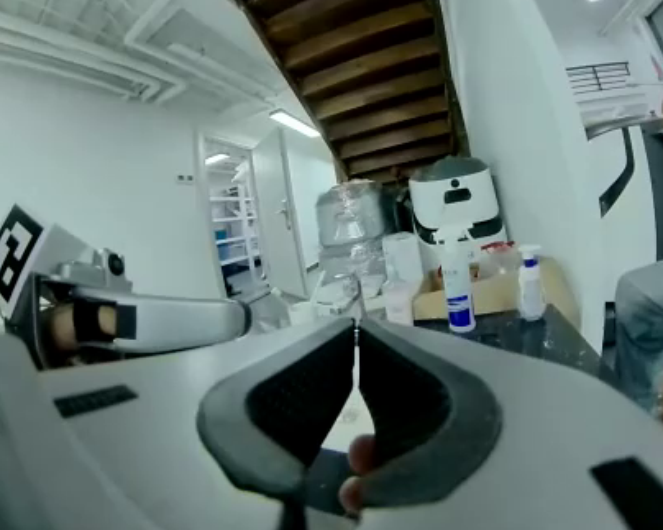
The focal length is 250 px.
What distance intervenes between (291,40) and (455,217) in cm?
175.2

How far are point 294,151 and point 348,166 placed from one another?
117.0 cm

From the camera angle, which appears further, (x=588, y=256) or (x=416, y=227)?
(x=416, y=227)

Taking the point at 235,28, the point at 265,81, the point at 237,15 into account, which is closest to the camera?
the point at 237,15

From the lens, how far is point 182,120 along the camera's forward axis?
2152 mm

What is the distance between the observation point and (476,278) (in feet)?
4.023

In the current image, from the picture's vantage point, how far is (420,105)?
1.770 metres

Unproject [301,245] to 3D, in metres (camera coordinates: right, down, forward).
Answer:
(-0.340, -0.213, 2.781)

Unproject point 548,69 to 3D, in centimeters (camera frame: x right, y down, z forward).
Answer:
(72.0, -60.4, 46.0)

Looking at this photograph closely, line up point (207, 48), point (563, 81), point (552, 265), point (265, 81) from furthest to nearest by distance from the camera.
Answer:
point (265, 81) → point (207, 48) → point (552, 265) → point (563, 81)

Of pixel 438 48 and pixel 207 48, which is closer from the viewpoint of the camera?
pixel 438 48

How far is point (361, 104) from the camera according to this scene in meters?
1.779

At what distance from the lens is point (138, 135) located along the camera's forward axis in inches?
69.71

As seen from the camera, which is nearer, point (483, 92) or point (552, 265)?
point (552, 265)

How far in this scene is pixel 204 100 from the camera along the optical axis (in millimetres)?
2225

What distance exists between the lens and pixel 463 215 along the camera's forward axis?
4.312 feet

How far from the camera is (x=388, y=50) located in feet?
4.472

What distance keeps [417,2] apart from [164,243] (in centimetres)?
283.6

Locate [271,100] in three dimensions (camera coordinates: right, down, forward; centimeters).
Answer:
(-78.2, -191.9, 253.3)

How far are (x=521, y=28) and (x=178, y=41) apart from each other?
2326mm

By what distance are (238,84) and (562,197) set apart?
2758 mm

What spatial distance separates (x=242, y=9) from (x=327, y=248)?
5.918ft

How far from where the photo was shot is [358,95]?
1.760m
